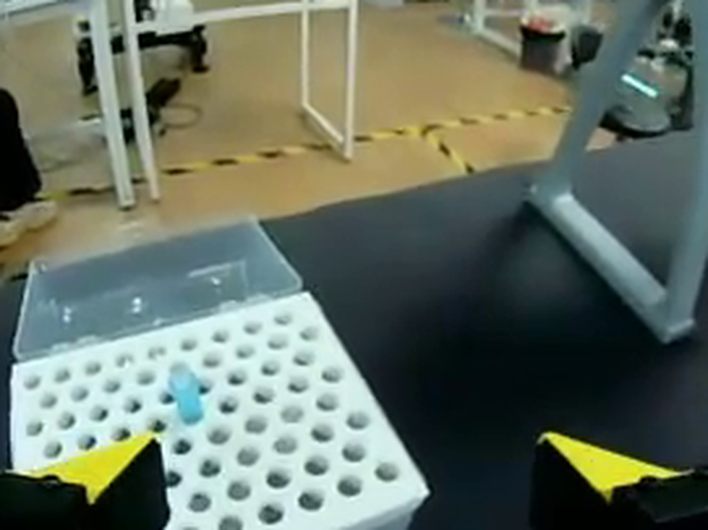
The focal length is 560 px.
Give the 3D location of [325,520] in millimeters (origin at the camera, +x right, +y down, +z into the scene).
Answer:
(-8, 76, 153)

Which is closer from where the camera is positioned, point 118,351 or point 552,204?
point 118,351

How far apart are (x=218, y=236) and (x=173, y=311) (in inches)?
2.36

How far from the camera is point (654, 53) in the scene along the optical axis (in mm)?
2445

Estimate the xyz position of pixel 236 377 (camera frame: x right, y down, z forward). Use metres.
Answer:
(-0.043, 0.041, 0.198)

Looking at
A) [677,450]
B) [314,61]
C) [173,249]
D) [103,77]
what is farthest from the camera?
[314,61]

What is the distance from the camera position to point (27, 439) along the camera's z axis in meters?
0.16

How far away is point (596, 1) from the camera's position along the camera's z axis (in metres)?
4.25

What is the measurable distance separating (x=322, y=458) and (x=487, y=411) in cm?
12.2

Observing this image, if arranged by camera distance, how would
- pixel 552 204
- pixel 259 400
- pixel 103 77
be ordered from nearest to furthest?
pixel 259 400
pixel 552 204
pixel 103 77

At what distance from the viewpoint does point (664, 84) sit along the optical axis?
7.591ft

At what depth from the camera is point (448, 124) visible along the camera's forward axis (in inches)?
90.79

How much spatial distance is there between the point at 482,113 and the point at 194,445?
8.097 ft

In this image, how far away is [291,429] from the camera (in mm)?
179

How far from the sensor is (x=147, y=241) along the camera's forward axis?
0.31 m

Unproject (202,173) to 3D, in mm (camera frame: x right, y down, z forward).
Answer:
(-546, -327, 1931)

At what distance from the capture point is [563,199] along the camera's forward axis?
0.40m

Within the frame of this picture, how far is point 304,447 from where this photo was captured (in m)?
0.17

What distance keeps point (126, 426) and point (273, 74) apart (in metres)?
2.77

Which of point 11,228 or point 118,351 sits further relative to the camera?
point 11,228

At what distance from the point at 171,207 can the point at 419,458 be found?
1663 mm

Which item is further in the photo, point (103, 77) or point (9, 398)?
point (103, 77)

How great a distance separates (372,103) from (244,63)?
0.86m
